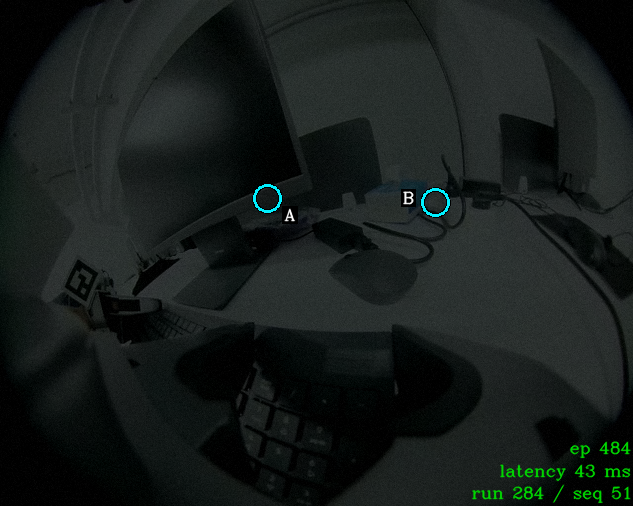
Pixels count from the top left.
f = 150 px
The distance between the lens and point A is 6 inches.
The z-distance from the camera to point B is 13 inches.
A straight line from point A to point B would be 16 inches long.
